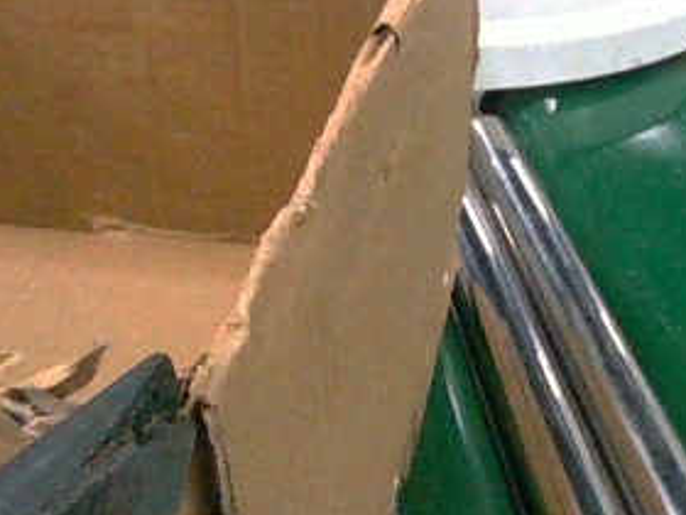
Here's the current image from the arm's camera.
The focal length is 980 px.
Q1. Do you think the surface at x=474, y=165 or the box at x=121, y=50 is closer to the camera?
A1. the box at x=121, y=50

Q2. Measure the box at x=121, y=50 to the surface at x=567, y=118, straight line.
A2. roughly 314 millimetres

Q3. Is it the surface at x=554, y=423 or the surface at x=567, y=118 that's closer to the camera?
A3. the surface at x=554, y=423

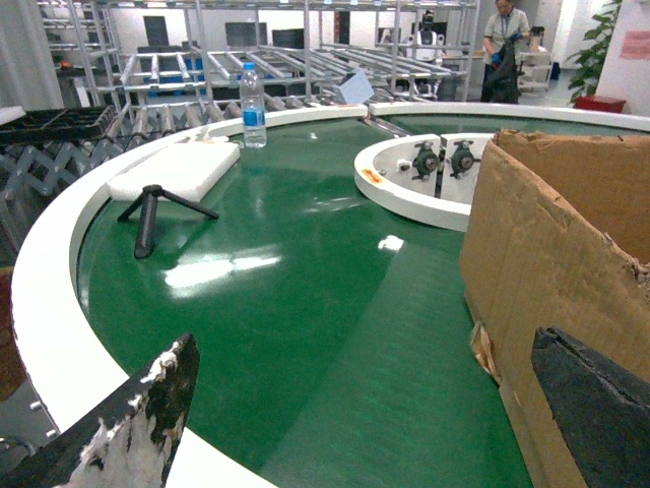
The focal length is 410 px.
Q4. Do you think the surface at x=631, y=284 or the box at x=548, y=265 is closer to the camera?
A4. the surface at x=631, y=284

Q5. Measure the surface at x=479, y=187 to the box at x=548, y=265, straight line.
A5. roughly 163 millimetres

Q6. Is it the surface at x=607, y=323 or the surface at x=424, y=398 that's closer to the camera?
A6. the surface at x=607, y=323

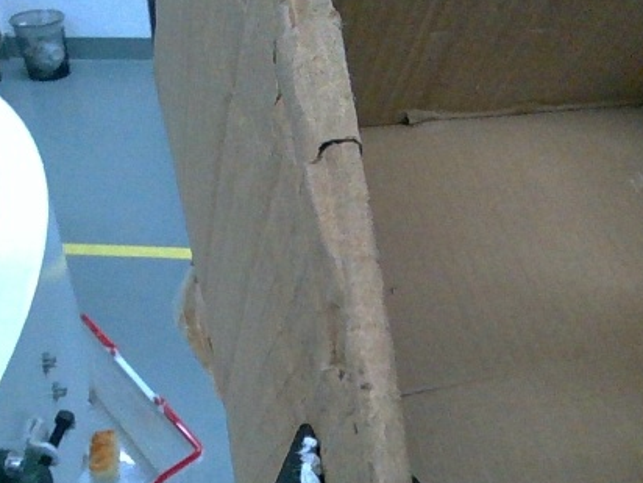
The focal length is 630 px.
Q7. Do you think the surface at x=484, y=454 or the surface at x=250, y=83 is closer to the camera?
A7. the surface at x=250, y=83

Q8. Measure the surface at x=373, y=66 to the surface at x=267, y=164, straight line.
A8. roughly 224 millimetres

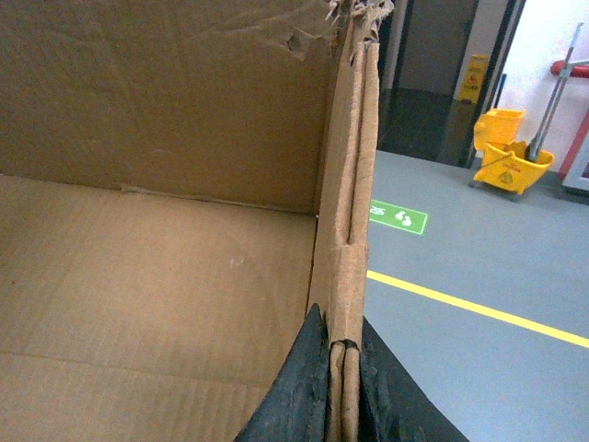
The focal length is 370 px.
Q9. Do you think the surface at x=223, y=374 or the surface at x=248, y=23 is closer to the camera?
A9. the surface at x=248, y=23

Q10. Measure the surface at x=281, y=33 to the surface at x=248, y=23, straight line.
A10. roughly 17 millimetres

